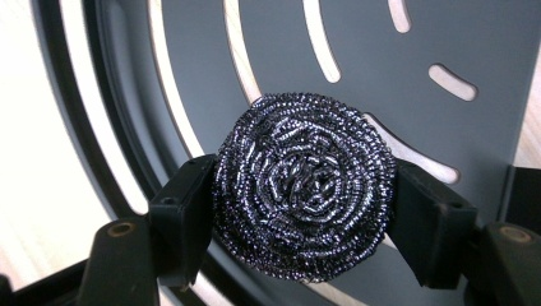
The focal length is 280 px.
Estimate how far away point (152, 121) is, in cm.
14.7
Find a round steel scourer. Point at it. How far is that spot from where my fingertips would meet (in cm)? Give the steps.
Where the fingertips would meet: pixel (291, 169), depth ≈ 11.2 cm
Round steel scourer: pixel (306, 165), depth ≈ 7.9 cm
Ahead = object depth - fingertip depth = 7.9 - 11.2 = -3.3 cm
Right of the fingertips ≈ 0.2 cm
Down from the fingertips ≈ -0.3 cm
Straight-line distance = √(ahead² + right² + down²) = √((-3.3)² + 0.2² + (-0.3)²) = 3.3 cm
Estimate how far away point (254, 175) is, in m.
0.081
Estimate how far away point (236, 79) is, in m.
0.143
